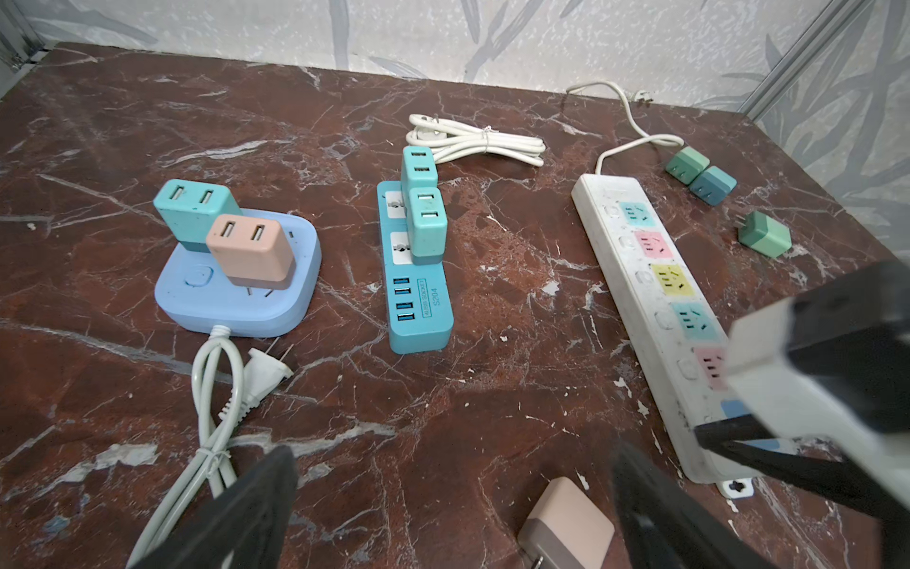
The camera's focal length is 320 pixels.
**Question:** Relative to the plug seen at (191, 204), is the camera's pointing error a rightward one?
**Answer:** yes

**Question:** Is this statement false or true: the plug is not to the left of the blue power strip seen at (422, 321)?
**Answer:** false

